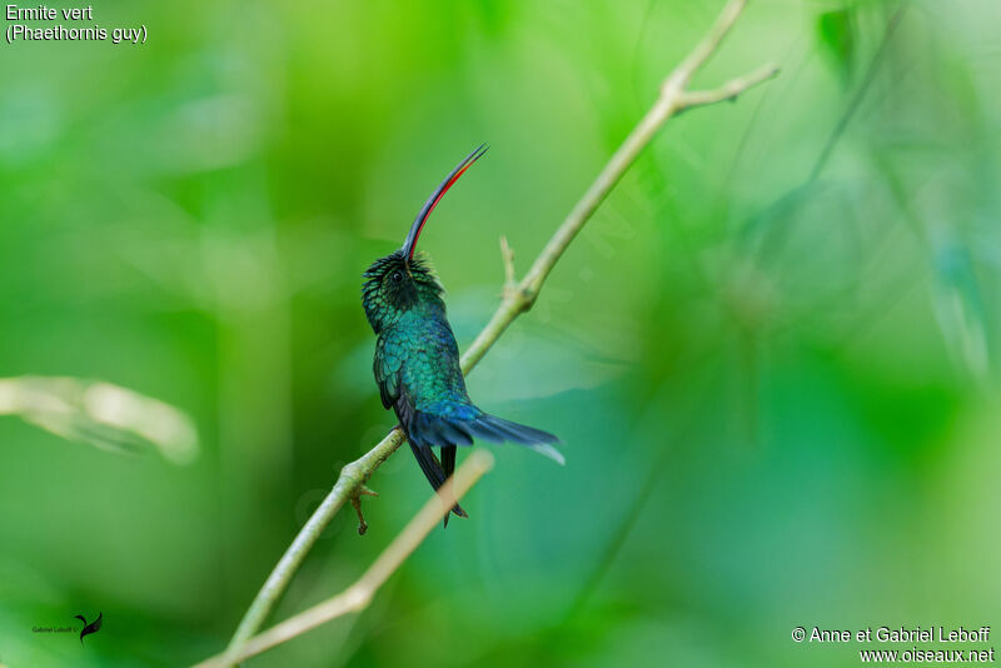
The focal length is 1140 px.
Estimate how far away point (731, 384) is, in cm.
36.7
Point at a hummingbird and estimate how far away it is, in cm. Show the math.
Location: (429, 355)
Endpoints: (418, 213), (463, 517)
Size in the image = √((463 − 418)² + (517 − 213)²) = 307 px
Actual size ≈ 9.1 cm
Distance = focal length × actual size / size in the image = 1140 × 9.1 / 307 = 33.8 cm
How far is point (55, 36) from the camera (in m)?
0.466
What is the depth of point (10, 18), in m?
0.457
